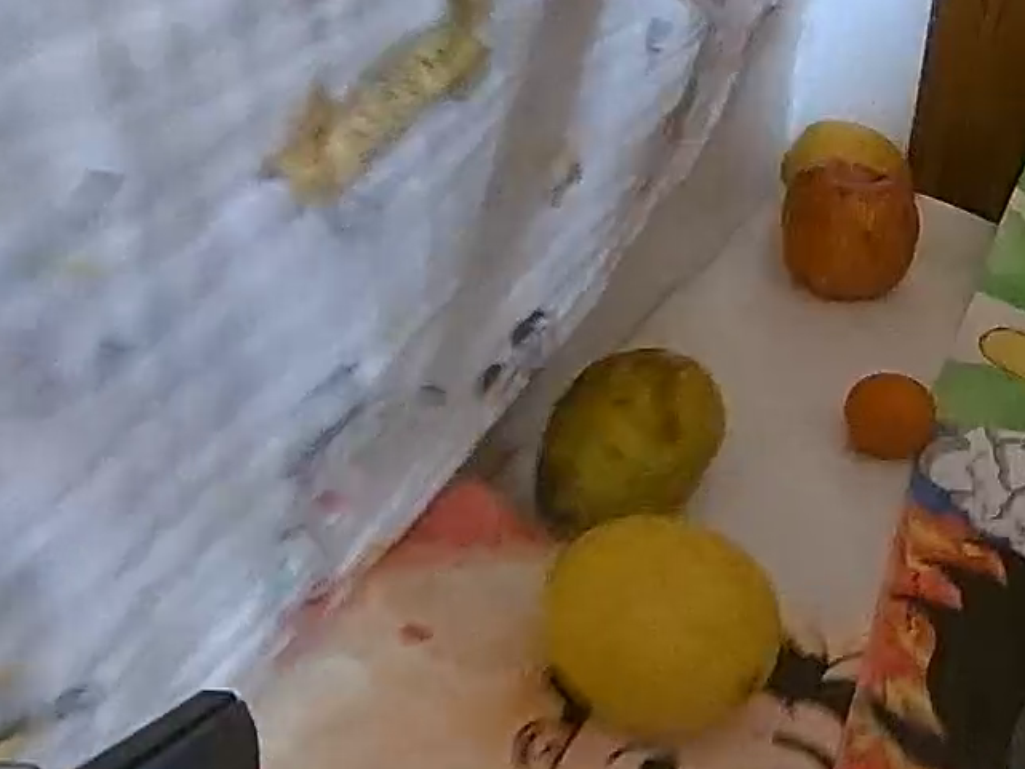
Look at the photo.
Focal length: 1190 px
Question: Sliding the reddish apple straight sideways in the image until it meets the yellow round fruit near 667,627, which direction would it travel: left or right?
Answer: left

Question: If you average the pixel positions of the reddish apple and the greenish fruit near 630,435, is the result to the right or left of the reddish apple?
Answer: left

